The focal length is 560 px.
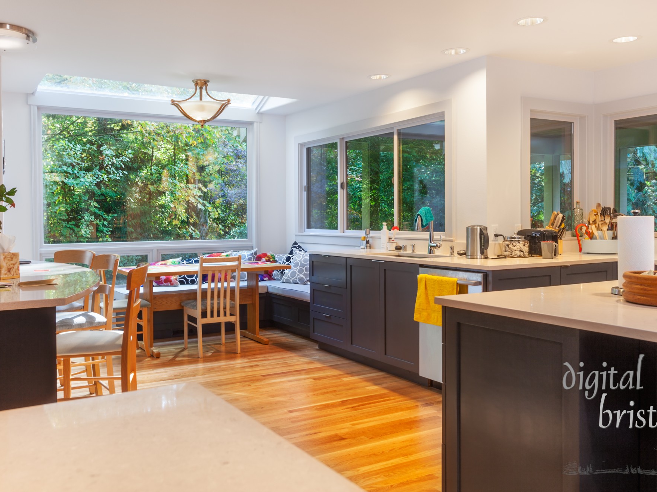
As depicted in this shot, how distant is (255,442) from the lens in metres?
0.63

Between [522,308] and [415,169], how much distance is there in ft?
11.2

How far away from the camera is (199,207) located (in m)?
6.65

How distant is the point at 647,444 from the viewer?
1741 millimetres

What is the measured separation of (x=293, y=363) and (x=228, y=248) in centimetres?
253

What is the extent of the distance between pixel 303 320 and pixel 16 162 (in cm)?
330

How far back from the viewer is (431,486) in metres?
2.46

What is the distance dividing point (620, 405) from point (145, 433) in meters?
1.52

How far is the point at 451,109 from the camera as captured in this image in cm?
454

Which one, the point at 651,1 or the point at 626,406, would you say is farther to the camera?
the point at 651,1

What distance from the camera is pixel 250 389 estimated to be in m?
3.93

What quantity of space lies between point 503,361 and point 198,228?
17.4ft

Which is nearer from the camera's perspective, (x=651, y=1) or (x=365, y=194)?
(x=651, y=1)

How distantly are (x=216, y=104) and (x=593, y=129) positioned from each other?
330 cm

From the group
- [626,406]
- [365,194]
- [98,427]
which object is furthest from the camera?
[365,194]

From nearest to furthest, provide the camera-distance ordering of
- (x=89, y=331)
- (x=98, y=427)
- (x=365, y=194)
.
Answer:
(x=98, y=427) < (x=89, y=331) < (x=365, y=194)

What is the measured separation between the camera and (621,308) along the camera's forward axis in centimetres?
175

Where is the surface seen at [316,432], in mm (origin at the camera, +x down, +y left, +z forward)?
(1042, 69, 3118)

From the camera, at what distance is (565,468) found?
1.61 metres

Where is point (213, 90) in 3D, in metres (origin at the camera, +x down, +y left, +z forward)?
(-1.58, 1.17, 5.69)

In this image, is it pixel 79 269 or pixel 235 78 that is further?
pixel 235 78

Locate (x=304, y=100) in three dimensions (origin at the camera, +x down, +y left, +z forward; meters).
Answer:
(-1.58, 0.26, 6.08)

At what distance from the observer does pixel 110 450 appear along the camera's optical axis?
613 mm
